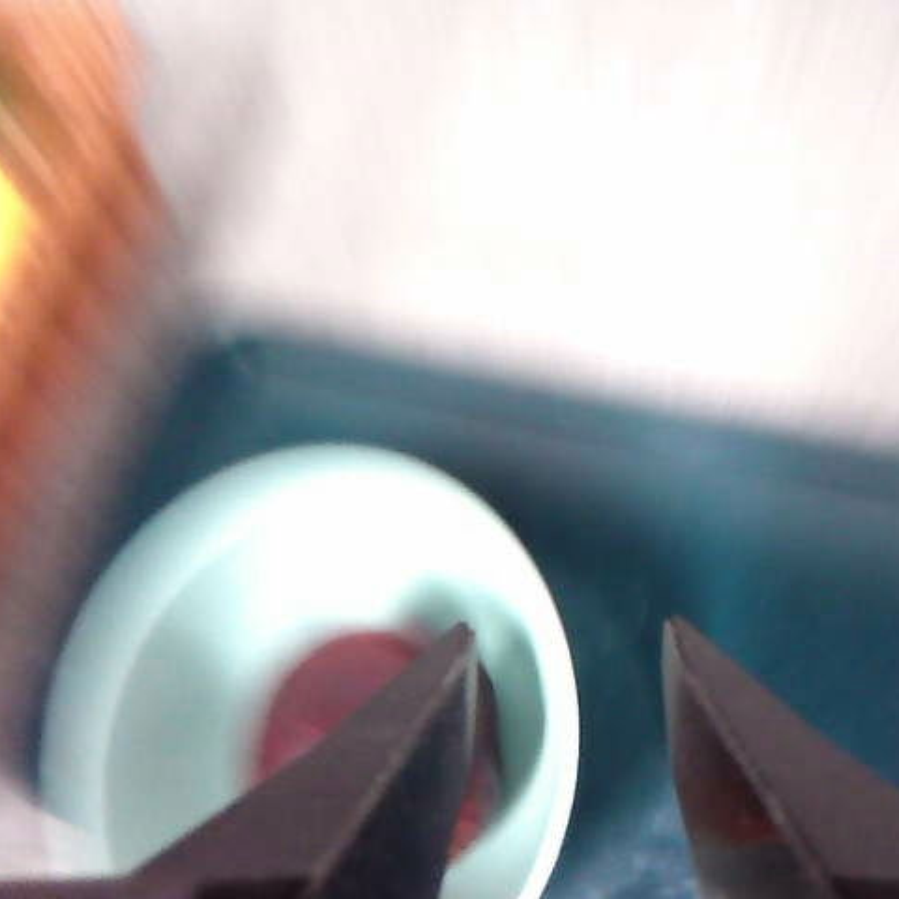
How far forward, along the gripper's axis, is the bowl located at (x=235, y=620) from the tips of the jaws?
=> That'd be 0.089m.
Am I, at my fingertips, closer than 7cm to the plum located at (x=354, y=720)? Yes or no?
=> Yes.
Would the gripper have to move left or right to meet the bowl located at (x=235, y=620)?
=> Left!
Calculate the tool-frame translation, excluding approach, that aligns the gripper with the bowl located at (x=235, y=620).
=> It's 0.088m left and 0.052m down in the gripper's frame.
